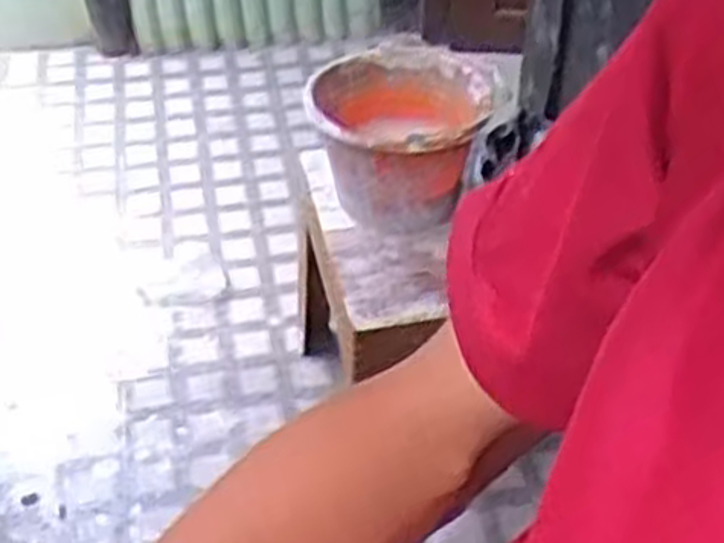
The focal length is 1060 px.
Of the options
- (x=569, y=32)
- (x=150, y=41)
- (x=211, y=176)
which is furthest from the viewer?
(x=150, y=41)

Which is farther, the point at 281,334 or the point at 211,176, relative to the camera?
the point at 211,176

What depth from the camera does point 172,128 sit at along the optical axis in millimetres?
2344

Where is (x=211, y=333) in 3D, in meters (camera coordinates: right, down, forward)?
(-0.284, 0.116, 2.000)

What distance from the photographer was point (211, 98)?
241.4 centimetres

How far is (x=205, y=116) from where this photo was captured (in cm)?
235.9

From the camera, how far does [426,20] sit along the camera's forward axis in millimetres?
2466

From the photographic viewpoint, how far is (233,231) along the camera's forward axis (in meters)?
2.187

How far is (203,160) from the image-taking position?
227.1 cm

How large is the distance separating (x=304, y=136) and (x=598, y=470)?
2151mm

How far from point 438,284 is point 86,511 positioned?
0.688m

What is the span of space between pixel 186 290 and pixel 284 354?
0.770 feet

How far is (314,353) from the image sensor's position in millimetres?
2003

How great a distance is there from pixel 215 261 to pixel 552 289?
182.6 cm

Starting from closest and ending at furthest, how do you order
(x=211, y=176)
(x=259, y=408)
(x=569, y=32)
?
1. (x=569, y=32)
2. (x=259, y=408)
3. (x=211, y=176)

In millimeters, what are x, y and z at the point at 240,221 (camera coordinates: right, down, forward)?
(-254, -103, 2220)

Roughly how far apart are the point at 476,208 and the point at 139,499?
56.99 inches

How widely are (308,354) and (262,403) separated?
0.139 meters

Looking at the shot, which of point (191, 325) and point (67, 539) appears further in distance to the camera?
point (191, 325)

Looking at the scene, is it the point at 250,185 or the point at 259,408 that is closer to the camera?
the point at 259,408

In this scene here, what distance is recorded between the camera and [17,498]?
1.731m

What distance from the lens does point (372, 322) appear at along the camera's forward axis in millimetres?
1477

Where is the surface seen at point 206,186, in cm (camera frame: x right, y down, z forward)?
(-32.6, -17.8, 223.8)
